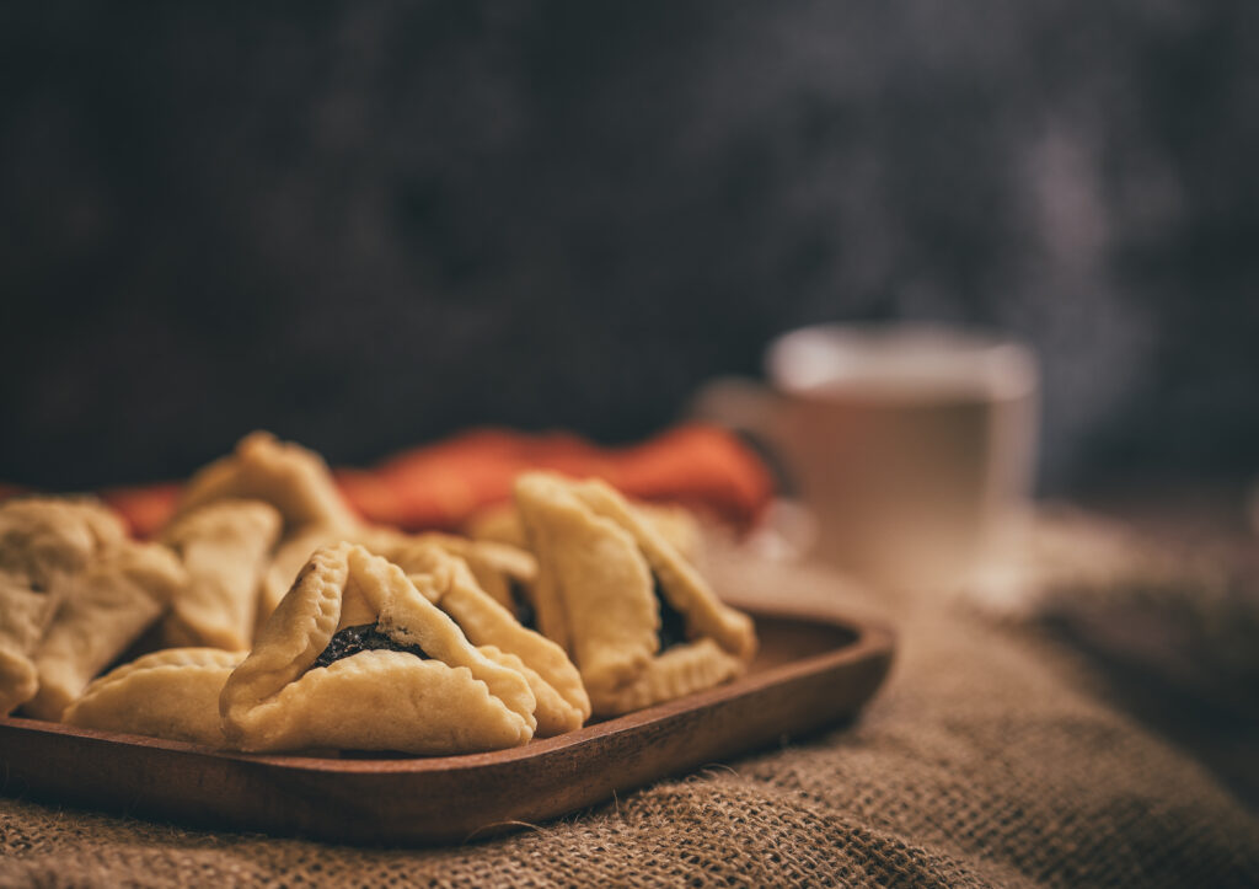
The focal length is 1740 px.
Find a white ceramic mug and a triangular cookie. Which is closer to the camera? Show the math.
White ceramic mug: at (896, 443), depth ≈ 61.9 cm
Triangular cookie: at (370, 671), depth ≈ 34.4 cm
Comparison: 34.4 < 61.9
Closer: triangular cookie
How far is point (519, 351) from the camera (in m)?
0.77
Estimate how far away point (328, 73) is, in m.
0.69
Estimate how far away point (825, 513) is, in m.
0.65
